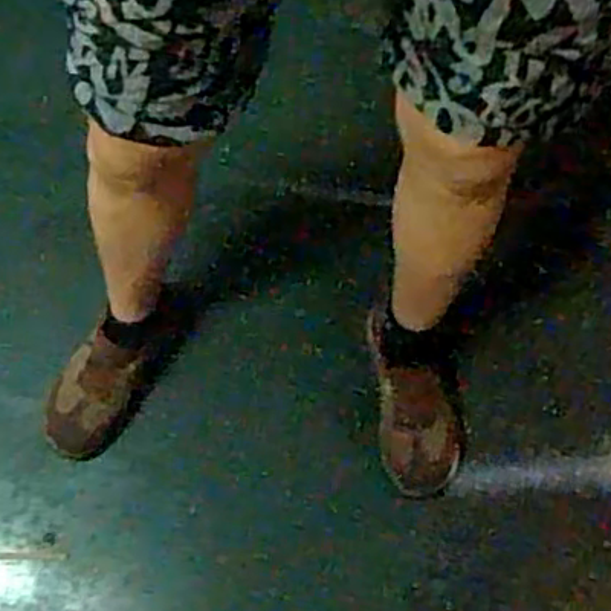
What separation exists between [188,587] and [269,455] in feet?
0.635

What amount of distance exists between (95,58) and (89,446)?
571 mm

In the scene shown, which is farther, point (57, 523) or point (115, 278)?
point (57, 523)

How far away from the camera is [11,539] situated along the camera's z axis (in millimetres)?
1054

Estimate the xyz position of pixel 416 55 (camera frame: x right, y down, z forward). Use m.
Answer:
(0.080, -0.183, 0.663)

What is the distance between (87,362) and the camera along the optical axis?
3.563 feet

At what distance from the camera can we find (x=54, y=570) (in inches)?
40.71

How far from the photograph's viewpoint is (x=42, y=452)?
1110mm

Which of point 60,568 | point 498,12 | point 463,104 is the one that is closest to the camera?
point 498,12

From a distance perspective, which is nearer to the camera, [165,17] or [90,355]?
[165,17]

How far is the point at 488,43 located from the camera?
603mm

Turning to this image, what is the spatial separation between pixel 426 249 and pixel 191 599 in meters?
0.516

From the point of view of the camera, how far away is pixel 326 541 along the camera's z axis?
1.109 metres

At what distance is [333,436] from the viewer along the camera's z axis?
3.745 ft

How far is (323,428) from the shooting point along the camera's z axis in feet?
3.755

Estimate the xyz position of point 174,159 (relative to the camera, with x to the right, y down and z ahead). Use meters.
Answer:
(-0.122, -0.135, 0.820)

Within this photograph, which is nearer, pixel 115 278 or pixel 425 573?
pixel 115 278

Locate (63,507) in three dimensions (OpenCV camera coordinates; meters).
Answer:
(-0.300, 0.251, 1.065)

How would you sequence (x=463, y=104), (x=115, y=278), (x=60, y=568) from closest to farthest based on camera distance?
(x=463, y=104) → (x=115, y=278) → (x=60, y=568)

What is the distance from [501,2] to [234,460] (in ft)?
2.345

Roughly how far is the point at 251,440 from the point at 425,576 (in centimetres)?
27.3

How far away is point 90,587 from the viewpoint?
1.040 metres

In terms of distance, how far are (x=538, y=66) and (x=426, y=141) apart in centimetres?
18.5
